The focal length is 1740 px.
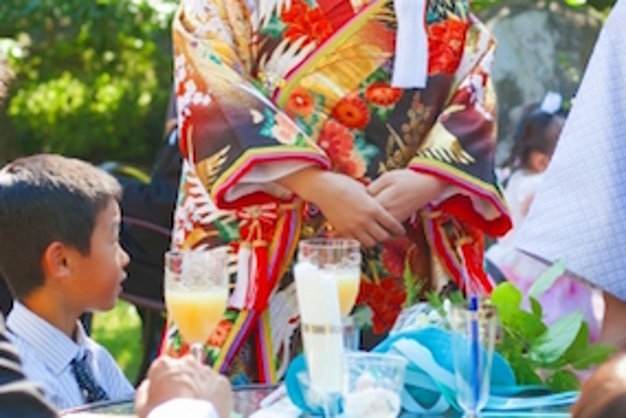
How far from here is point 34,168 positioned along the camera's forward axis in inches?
121

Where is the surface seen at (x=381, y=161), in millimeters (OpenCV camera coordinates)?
(129, -90, 3290)

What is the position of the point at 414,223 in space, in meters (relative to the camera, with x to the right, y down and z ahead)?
(0.19, 0.03, 3.32)

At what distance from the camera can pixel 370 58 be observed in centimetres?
328

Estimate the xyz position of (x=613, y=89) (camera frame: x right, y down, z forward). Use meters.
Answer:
(0.53, -0.21, 3.06)

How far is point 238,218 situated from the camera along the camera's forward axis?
3.28 meters

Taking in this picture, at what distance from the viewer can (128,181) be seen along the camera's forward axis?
5743 millimetres

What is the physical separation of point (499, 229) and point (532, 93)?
445cm

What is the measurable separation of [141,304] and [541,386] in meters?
2.66

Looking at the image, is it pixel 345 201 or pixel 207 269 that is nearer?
pixel 207 269

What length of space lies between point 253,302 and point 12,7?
788 centimetres

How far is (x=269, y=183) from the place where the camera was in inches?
126

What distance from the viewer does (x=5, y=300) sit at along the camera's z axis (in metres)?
4.27

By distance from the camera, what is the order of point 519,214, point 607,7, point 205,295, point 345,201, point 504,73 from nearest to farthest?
point 205,295
point 345,201
point 519,214
point 504,73
point 607,7

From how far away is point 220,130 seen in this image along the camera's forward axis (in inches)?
127

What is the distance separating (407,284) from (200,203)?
0.43m

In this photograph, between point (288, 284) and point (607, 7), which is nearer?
point (288, 284)

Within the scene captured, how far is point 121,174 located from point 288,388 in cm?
450

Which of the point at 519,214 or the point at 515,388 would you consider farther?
the point at 519,214

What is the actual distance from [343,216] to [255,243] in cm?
21

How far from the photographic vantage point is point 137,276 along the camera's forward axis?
200 inches

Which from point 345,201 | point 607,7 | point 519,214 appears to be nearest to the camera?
point 345,201

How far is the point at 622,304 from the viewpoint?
3.00 meters
